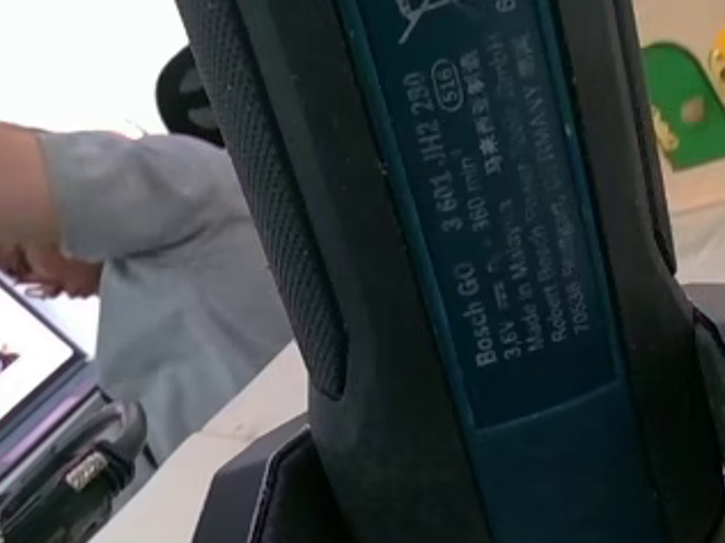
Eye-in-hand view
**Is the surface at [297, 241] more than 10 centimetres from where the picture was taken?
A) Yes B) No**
B

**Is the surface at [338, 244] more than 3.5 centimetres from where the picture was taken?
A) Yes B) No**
A

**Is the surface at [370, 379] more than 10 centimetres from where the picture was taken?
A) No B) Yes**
A

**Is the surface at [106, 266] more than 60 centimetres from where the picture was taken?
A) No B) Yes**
B

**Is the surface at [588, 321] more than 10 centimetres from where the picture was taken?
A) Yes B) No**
B

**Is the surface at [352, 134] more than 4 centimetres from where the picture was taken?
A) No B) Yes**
B

